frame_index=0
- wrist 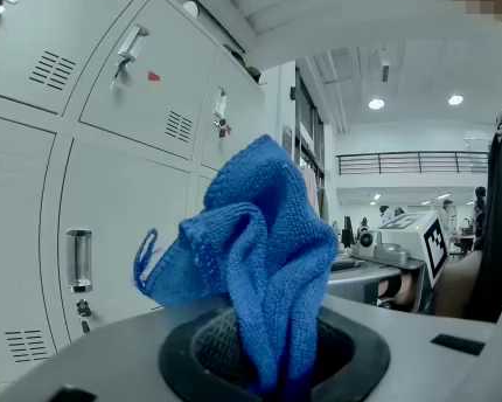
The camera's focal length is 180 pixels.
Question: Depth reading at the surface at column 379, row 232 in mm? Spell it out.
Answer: One hundred seventy-one millimetres.

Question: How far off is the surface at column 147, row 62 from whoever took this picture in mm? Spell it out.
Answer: Three hundred fifteen millimetres.

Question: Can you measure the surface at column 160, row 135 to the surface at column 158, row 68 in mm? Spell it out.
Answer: One hundred sixty-nine millimetres.

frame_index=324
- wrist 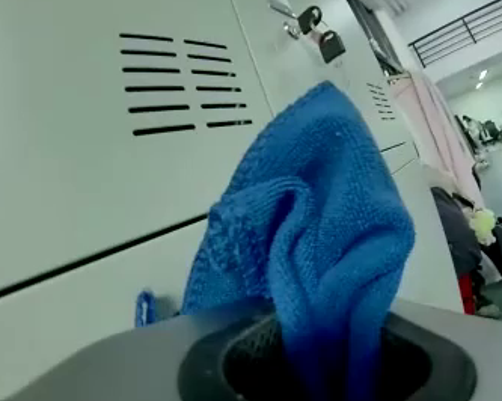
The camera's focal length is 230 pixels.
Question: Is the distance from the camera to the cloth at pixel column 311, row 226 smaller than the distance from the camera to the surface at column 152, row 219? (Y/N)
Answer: Y.

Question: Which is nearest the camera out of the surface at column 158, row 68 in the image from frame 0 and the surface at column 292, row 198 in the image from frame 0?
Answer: The surface at column 292, row 198 in the image from frame 0.

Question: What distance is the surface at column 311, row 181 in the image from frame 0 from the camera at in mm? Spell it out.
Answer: One thousand three hundred forty millimetres.

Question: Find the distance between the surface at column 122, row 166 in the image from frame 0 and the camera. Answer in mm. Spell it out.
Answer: Three hundred one millimetres.

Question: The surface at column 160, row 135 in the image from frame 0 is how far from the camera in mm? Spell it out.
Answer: Three hundred sixty-seven millimetres.

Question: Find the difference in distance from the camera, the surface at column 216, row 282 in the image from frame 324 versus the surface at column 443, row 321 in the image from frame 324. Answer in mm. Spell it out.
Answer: Thirty-nine millimetres.

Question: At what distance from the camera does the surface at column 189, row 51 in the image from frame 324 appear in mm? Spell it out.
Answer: One hundred nineteen millimetres.

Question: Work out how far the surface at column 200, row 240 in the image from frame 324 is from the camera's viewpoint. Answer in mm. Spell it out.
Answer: One hundred three millimetres.

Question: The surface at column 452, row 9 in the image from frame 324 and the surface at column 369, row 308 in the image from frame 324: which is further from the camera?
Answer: The surface at column 452, row 9 in the image from frame 324.

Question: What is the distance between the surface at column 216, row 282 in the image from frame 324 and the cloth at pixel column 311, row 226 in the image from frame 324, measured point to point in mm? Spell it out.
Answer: Forty-four millimetres.

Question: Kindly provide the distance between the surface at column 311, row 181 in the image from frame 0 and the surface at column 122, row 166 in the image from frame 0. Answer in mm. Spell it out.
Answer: One thousand two hundred sixty-nine millimetres.

